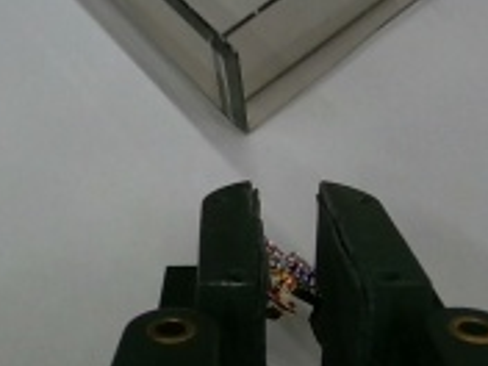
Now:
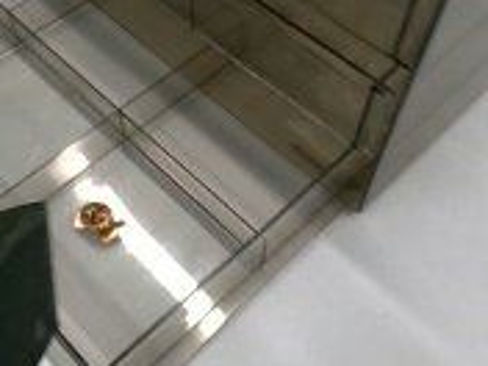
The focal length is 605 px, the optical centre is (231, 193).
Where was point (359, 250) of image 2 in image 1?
out of view
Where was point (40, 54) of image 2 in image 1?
out of view
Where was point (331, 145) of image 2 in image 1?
out of view
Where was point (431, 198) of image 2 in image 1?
out of view
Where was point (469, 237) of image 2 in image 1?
out of view
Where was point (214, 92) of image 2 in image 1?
out of view
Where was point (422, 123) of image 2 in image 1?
out of view
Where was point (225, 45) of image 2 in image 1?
out of view
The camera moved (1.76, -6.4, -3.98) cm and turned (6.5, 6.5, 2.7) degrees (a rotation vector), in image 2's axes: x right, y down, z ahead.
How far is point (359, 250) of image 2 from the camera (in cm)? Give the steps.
Match in image 1: out of view, so can't triangulate
Depth: about 20.9 cm
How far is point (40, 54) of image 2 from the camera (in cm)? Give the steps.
Match in image 1: out of view, so can't triangulate
Depth: about 25.7 cm
